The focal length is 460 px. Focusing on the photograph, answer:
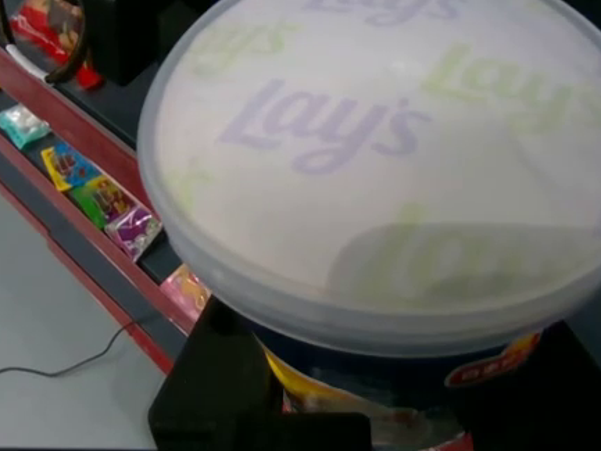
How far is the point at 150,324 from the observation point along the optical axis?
1.172 m

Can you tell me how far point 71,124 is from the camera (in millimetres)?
448

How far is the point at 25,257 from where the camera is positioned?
1404 mm

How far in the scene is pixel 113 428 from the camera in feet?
3.770

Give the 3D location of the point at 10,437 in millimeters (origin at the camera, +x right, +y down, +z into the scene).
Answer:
(-700, 514, 1162)

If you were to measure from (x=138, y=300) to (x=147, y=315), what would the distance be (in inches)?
2.08

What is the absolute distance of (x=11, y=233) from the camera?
4.746 ft

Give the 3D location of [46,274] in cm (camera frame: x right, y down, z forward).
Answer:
(-73.0, 14.0, 137.0)

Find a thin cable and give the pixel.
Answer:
(52, 375)

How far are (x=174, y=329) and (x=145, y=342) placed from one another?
0.080 meters

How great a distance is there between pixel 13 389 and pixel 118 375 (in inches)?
10.56

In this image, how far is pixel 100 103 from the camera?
1.451 ft

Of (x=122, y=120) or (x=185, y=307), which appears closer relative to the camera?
(x=122, y=120)

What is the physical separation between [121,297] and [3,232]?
1.743ft

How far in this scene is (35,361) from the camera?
124.9 cm

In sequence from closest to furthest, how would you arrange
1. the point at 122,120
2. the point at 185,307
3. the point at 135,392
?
the point at 122,120 → the point at 185,307 → the point at 135,392

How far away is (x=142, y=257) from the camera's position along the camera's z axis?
0.829 m

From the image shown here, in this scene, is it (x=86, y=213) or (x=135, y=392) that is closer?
(x=86, y=213)
